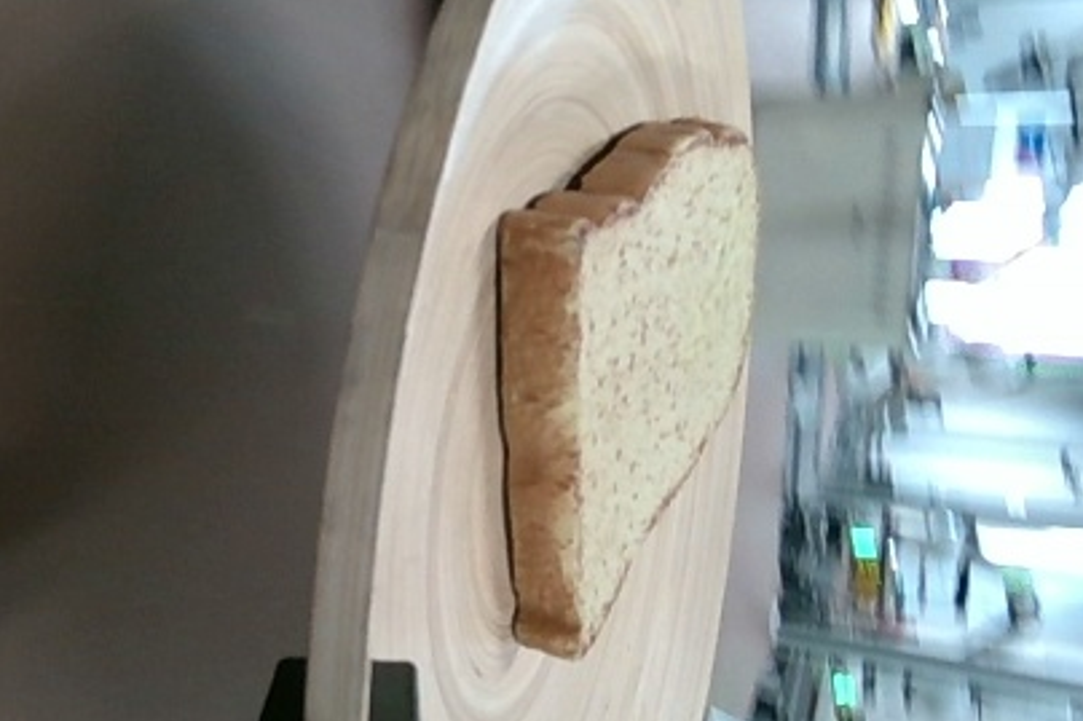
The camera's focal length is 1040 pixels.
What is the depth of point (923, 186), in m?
0.914
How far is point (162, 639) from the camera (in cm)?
28.1
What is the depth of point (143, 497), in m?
0.269
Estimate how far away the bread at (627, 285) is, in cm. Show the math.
Actual size ≈ 11.4 cm
Edges: (627, 129), (627, 566)
Size in pixels = 566 - 129 = 437 px
Depth = focal length · actual size / size in pixels = 1040 · 11.4 / 437 = 27.1 cm
